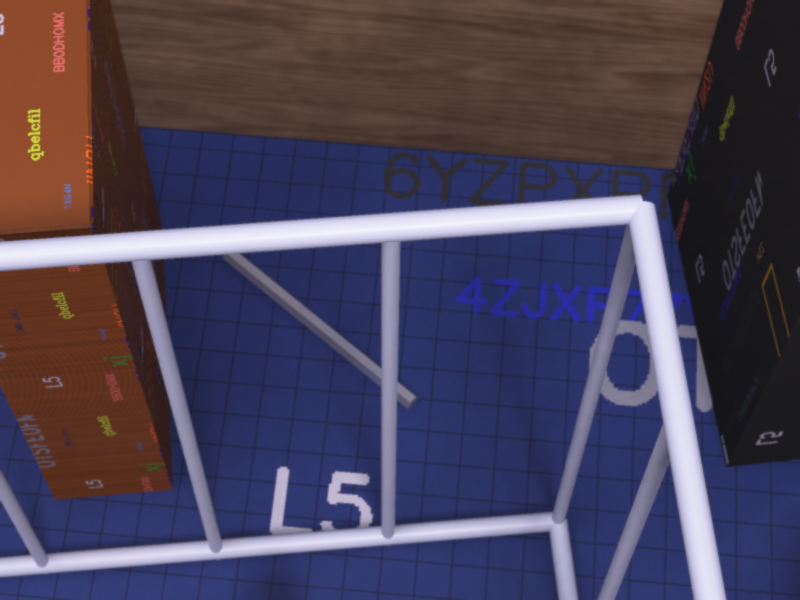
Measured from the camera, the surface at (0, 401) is 0.555 m away.
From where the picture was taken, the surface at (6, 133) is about 0.402 m away.
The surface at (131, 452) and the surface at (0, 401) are 0.067 m apart.
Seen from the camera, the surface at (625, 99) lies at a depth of 1.353 m.
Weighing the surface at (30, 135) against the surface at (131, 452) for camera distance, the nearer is the surface at (30, 135).
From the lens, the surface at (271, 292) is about 0.569 m away.
